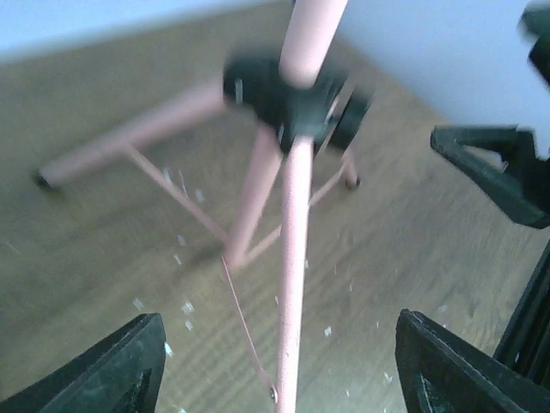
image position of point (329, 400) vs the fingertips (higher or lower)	lower
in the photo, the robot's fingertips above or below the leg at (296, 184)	below
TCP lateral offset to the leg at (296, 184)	right 0.8 centimeters
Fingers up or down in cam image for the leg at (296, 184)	up
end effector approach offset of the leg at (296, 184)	7.9 centimeters
